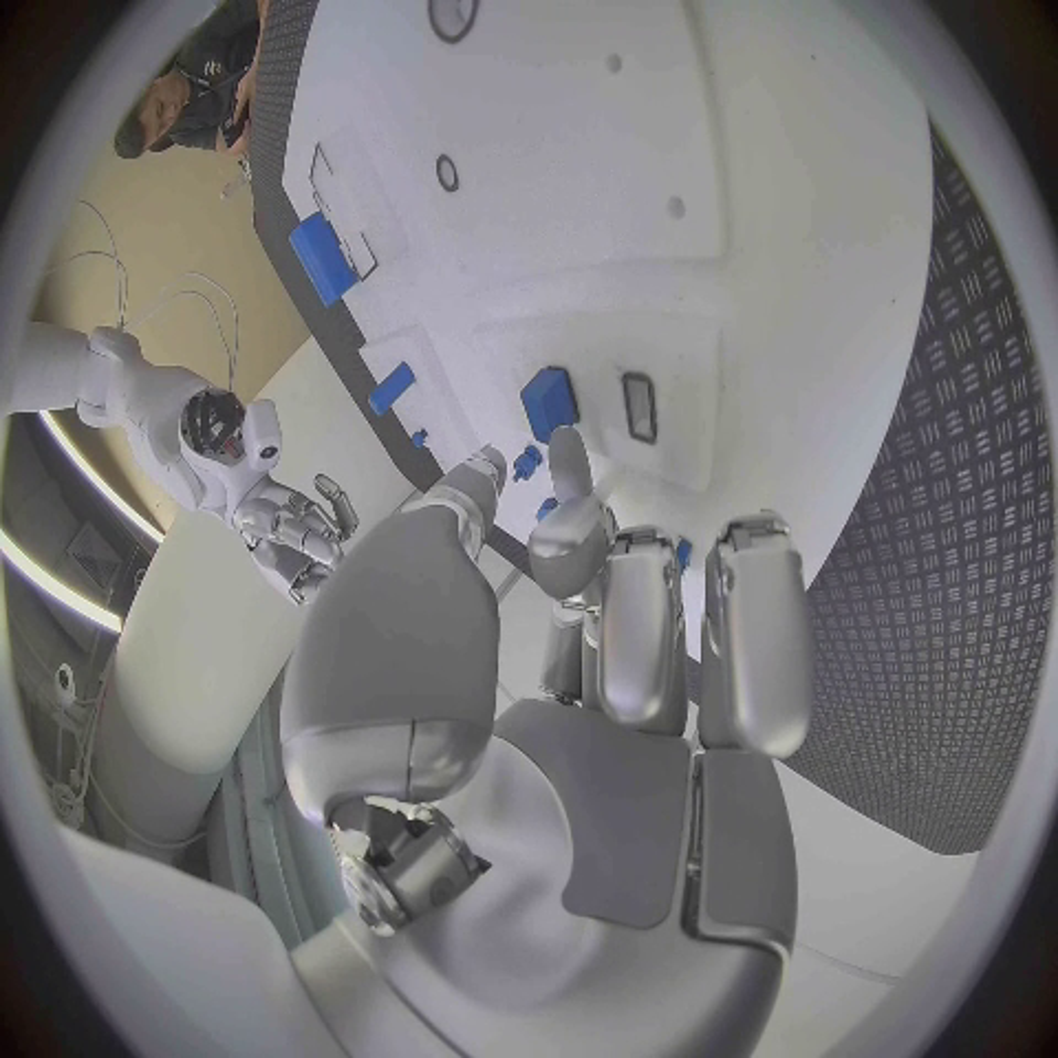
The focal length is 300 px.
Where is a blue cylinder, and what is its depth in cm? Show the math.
Location: (402, 375)
Edges: (373, 407), (410, 370)
Size in the image = √((410 − 373)² + (407 − 370)²) = 52 px
Physical size ≈ 3.5 cm
Distance from the camera = focal length × physical size / size in the image = 300 × 3.5 / 52 = 20.2 cm
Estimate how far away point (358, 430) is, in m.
1.385
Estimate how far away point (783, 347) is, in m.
0.055
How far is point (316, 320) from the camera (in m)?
0.365
